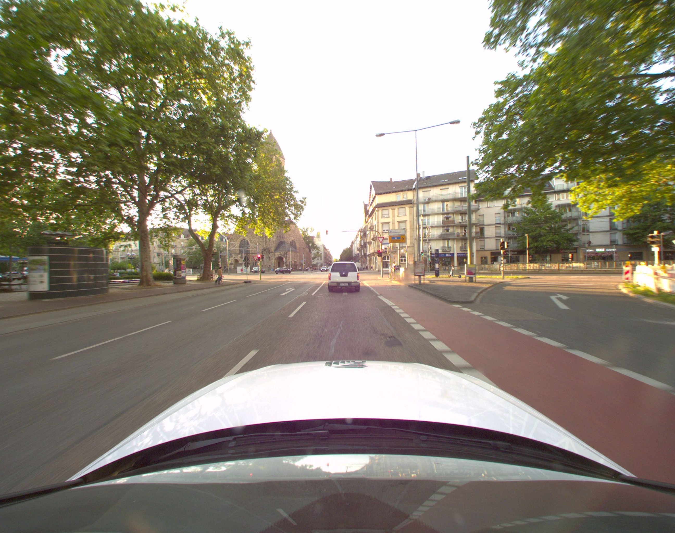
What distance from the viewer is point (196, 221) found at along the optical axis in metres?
34.4

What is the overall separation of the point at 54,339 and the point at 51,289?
33.5 ft

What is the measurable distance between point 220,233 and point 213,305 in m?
25.5

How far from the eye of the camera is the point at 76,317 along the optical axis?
9.45 metres

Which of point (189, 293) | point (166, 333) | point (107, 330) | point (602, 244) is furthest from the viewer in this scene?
point (602, 244)

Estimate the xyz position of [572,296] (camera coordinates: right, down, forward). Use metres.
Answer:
(10.17, 1.36, 11.15)

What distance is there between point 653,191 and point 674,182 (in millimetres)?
958

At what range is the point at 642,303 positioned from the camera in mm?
9223

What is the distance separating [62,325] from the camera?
8.04 metres

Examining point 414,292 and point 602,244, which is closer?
point 414,292

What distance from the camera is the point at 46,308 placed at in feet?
36.9

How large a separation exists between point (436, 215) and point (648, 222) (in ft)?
107

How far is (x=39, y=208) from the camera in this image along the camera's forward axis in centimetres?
1857

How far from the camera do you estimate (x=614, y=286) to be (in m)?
15.2

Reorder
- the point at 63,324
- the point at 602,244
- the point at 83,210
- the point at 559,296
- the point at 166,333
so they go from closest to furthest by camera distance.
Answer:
the point at 166,333, the point at 63,324, the point at 559,296, the point at 83,210, the point at 602,244

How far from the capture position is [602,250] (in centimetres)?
4728

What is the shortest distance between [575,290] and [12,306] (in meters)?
27.0

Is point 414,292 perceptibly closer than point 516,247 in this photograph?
Yes

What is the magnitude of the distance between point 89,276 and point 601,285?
29.8m

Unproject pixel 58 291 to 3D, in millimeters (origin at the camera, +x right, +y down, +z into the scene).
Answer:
(-14409, 1340, 12817)

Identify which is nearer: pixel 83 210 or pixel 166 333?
pixel 166 333

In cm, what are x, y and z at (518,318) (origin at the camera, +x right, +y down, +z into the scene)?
(482, 144, 690)

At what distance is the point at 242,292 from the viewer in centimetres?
1622
